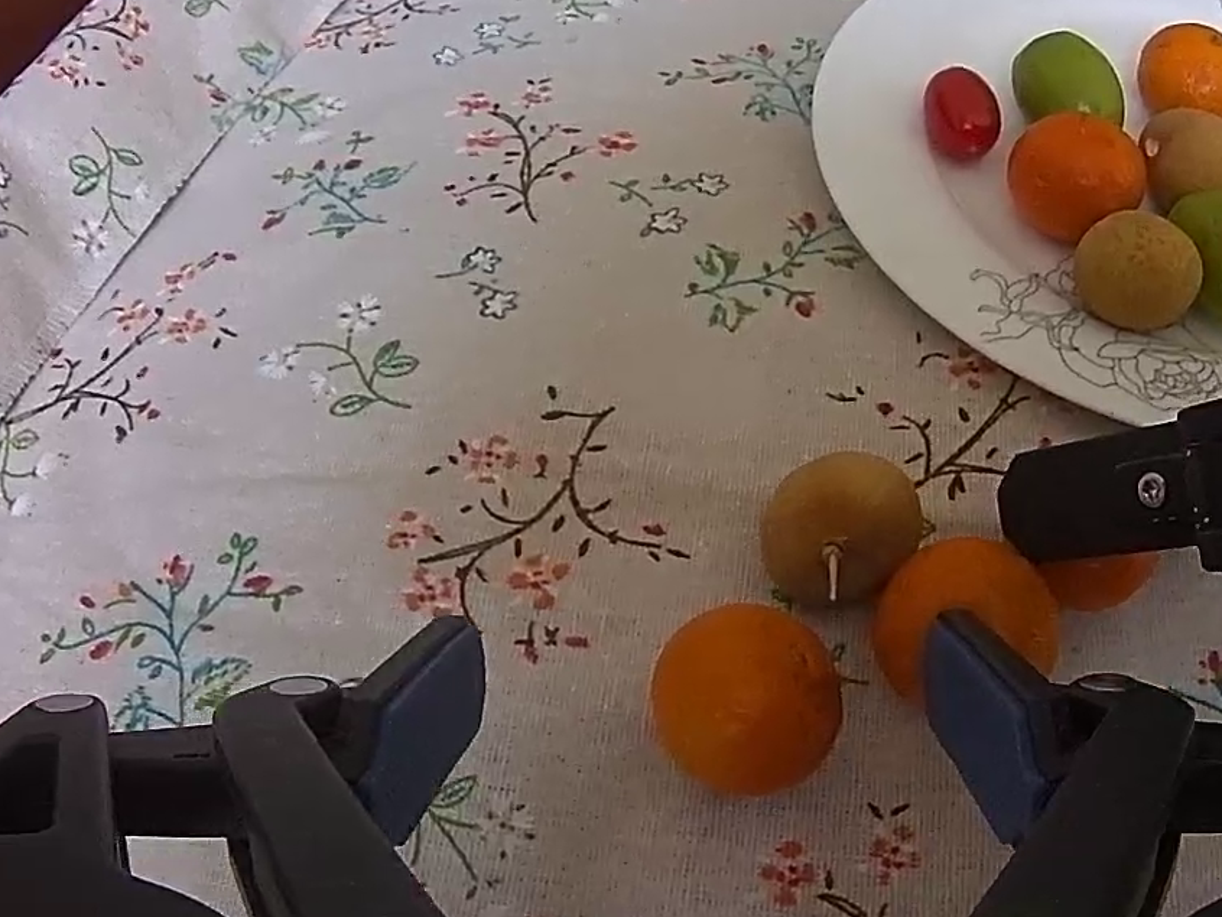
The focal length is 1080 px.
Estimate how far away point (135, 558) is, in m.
0.204
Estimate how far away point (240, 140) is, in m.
0.301
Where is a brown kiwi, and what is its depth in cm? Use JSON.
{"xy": [841, 522], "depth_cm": 18.4}
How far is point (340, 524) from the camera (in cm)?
20.9
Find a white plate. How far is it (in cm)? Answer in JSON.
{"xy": [938, 228], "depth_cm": 25.6}
